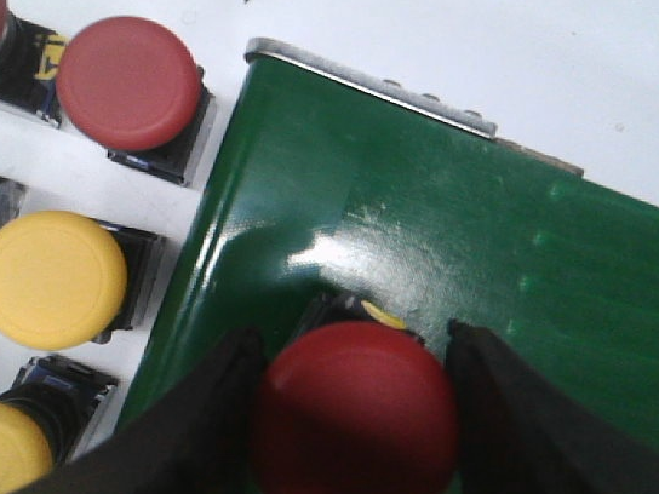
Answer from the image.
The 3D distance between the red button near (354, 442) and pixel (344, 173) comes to 9.3 cm.
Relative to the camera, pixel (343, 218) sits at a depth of 18.0 cm.
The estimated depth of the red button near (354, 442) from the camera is 10.7 cm.
